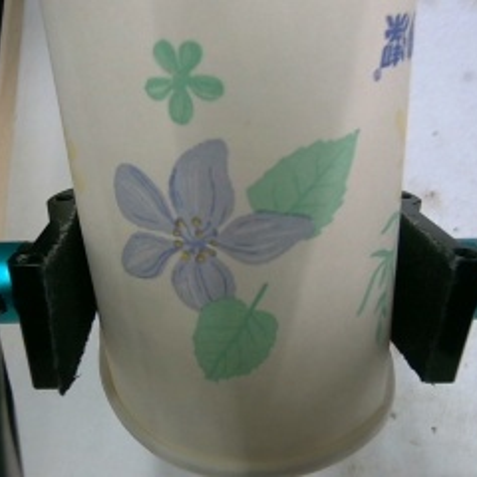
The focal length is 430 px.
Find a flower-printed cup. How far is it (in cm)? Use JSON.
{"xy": [233, 98], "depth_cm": 5.9}
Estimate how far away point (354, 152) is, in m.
0.07
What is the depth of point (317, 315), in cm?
7.3
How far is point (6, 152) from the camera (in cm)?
21.8
